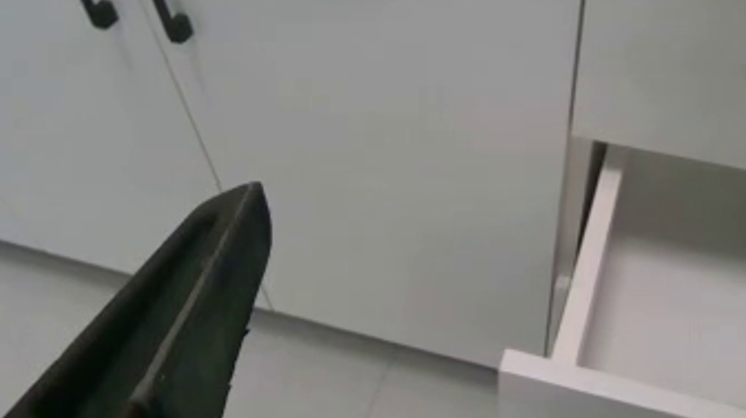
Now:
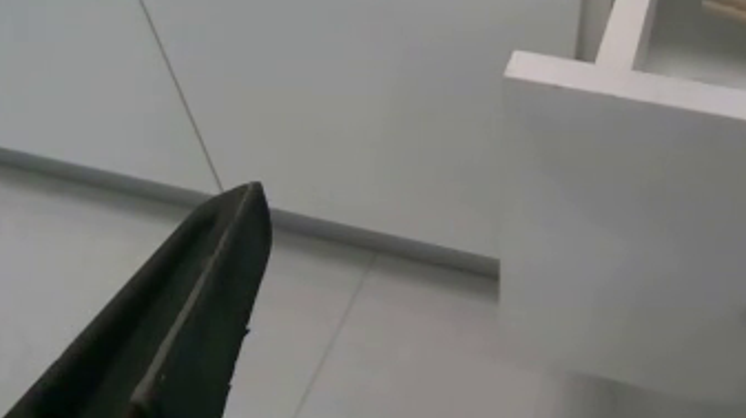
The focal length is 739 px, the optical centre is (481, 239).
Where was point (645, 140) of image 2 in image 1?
[588, 410]
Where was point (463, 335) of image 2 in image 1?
out of view
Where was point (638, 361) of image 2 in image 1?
out of view
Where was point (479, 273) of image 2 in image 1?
[481, 367]
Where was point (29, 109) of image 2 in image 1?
[117, 244]
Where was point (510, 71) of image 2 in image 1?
[505, 371]
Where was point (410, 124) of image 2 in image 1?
[429, 279]
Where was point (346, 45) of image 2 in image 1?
[380, 228]
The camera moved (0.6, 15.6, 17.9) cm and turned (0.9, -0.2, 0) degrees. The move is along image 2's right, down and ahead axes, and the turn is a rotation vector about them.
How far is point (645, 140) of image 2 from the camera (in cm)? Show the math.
Match in image 1: (588, 410)
Lens distortion: small
Without the rotation = (588, 410) rotated by (-0.9, 0.2, 0) degrees = (591, 422)
Parallax in y = 422 - 140 = 282 px
Pixels from centre = 422 - 239 = 183 px
Depth = (focal length × move down - pixels from centre × move ahead) / parallax = (739 × 15.6 - 183 × 17.9) / 282 = (11528.4 - 3275.7) / 282 = 8252.7 / 282 = 29.3 cm
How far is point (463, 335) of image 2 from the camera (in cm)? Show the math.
Match in image 1: out of view, so can't triangulate
Depth by eye ≈ 80.4 cm
